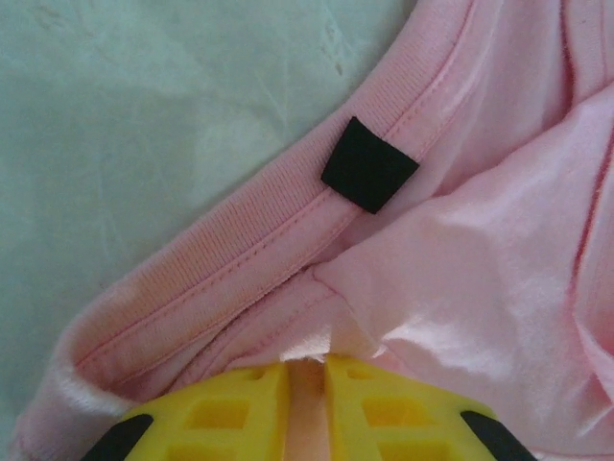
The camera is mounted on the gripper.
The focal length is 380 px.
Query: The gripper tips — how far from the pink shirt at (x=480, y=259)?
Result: Approx. 5.8 cm.
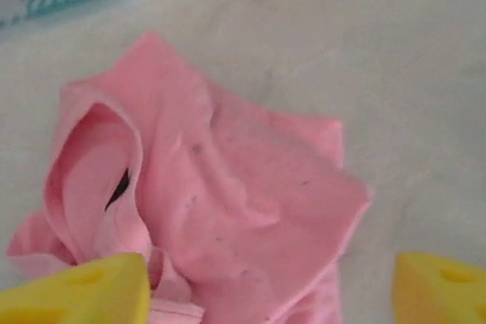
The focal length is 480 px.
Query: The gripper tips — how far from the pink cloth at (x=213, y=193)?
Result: Approx. 19.2 cm.
